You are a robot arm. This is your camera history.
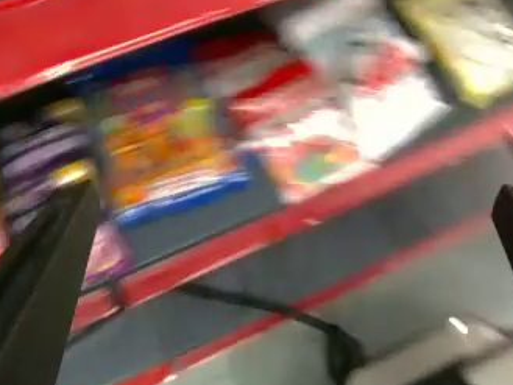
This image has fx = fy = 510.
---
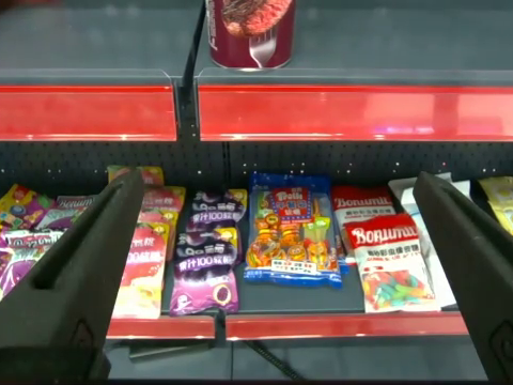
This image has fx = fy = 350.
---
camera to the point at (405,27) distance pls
Maybe 12.9 in.
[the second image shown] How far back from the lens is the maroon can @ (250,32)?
It's roughly 9.5 in from the lens.
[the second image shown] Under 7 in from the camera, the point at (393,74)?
No
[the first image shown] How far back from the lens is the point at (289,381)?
It's roughly 42.0 in from the lens.
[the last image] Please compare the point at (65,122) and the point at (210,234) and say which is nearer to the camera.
I'd say the point at (65,122).
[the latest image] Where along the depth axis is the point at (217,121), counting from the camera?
Estimated at 10.2 in.
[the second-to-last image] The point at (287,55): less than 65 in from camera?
Yes
